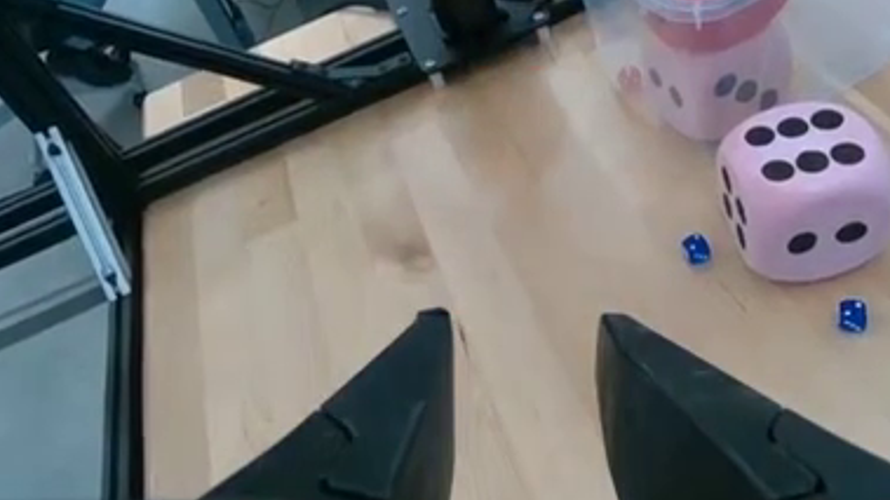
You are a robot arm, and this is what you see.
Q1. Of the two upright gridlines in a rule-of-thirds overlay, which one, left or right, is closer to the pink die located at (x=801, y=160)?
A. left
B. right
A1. B

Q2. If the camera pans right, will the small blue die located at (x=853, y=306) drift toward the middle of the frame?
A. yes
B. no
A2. A

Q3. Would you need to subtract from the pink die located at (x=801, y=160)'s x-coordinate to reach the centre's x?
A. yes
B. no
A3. A

